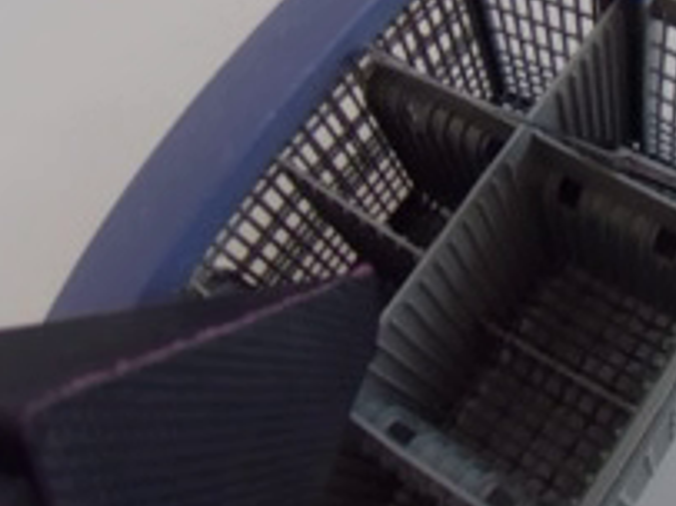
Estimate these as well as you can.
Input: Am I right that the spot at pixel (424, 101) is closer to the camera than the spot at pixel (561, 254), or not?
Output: yes
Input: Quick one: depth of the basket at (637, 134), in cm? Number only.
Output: 28.0
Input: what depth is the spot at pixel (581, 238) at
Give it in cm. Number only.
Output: 26.4
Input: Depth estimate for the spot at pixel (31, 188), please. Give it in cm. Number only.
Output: 44.9
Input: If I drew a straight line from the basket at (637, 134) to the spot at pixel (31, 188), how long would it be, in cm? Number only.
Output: 35.6
